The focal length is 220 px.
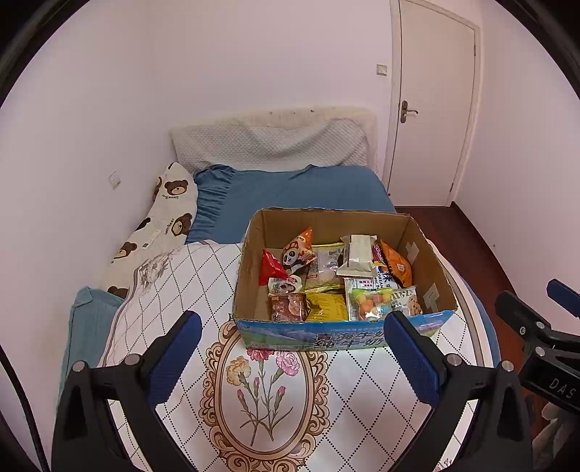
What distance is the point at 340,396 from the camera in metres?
0.285

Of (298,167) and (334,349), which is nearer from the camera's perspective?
(334,349)

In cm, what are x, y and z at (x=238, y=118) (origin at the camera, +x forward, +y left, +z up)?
(150.6, 37.8, 95.8)

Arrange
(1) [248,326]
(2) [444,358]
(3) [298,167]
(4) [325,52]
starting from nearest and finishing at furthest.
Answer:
1. (2) [444,358]
2. (1) [248,326]
3. (4) [325,52]
4. (3) [298,167]

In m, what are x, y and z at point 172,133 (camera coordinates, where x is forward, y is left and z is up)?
(1.463, 0.925, 0.876)

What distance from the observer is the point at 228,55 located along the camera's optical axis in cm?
117.1

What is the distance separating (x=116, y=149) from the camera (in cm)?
90.2

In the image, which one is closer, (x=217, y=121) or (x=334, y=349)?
(x=334, y=349)

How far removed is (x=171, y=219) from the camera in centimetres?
123.2

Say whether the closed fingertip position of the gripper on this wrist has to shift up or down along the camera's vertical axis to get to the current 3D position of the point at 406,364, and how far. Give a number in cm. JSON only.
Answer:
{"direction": "down", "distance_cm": 2.2}

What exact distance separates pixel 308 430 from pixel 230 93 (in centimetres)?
187.4

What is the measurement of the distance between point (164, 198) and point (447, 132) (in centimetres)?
236.2

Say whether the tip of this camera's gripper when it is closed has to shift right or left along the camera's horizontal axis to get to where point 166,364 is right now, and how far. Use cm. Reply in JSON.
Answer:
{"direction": "left", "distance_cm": 4.9}

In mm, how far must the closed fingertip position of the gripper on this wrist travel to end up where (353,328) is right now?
186

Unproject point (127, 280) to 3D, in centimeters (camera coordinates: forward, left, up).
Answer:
(79.3, 70.6, -16.4)

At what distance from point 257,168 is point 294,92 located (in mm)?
692

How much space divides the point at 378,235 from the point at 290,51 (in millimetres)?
1569

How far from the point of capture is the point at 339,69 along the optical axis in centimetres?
128.0

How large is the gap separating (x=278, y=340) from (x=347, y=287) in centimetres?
16.0

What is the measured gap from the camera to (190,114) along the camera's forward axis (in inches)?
56.68

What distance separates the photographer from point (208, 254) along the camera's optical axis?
508mm

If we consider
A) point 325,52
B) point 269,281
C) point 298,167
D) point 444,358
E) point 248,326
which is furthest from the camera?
point 298,167

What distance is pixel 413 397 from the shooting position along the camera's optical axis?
0.872ft

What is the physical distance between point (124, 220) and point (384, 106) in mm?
2020

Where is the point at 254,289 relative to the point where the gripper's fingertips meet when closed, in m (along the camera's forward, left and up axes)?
(0.271, 0.060, -0.051)

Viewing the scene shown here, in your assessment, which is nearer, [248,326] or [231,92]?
[248,326]

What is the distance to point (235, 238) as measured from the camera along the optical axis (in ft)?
4.023
